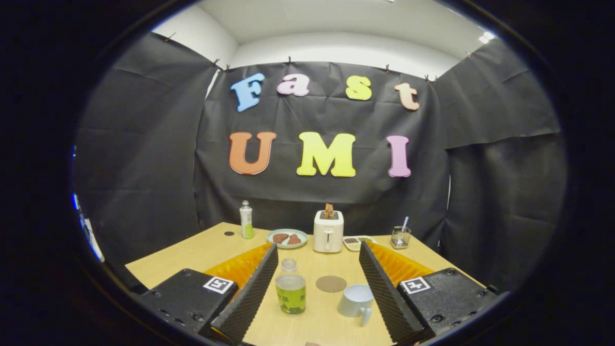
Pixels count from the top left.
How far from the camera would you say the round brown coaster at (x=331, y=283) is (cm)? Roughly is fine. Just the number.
39
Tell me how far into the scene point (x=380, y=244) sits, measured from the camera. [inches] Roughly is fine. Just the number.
27
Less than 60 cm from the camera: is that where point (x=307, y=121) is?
No
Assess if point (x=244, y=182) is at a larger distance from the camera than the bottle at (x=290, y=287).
Yes
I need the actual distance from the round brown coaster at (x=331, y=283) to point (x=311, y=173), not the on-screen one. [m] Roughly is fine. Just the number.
0.68
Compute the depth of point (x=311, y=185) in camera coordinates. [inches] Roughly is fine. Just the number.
37
